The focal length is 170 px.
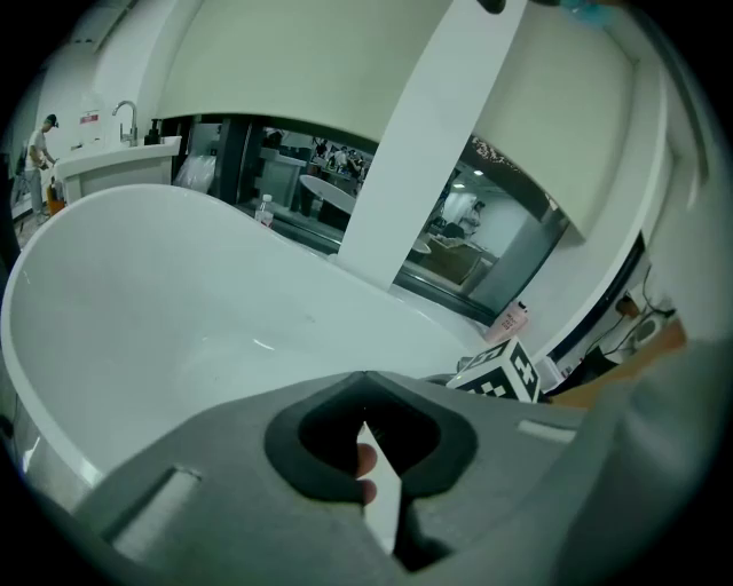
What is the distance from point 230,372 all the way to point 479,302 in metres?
1.340

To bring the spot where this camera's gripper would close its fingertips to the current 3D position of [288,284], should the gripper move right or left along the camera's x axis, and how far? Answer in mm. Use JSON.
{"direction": "left", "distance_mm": 276}

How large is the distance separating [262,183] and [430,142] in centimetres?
124.0

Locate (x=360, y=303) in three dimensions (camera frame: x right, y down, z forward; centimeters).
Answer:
(-2.4, 4.3, 57.0)

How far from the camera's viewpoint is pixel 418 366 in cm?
61.2

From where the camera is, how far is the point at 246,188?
81.6 cm

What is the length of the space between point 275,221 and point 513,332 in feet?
4.425

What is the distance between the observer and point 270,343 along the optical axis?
64.7cm

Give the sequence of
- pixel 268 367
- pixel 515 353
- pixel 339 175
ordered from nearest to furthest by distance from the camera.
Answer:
pixel 515 353 < pixel 268 367 < pixel 339 175

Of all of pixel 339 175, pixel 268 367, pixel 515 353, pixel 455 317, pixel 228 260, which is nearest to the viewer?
pixel 515 353

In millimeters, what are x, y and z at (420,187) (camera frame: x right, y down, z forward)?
(145, -283, 416)

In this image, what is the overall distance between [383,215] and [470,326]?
0.731 m

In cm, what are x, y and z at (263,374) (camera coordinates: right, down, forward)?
(-40.8, 33.1, 58.1)

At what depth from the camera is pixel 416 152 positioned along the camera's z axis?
14.54 inches

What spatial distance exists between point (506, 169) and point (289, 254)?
2.890 feet

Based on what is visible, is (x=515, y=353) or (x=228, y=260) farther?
(x=228, y=260)

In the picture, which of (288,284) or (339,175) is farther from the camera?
(339,175)

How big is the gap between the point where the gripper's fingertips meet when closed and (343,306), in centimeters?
47.6

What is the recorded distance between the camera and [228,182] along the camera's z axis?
0.681 meters

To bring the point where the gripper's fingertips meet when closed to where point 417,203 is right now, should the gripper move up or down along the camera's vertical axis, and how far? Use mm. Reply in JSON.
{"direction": "up", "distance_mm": 299}

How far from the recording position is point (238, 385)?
50.8cm

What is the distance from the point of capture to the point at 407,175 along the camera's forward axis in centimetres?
40.5

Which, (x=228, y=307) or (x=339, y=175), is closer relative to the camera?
(x=228, y=307)

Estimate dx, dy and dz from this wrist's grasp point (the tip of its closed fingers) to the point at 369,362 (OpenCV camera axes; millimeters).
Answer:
(0, 235, 557)

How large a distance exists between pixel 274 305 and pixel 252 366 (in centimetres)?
27.5

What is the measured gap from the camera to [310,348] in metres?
0.662

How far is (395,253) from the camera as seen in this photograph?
0.527 metres
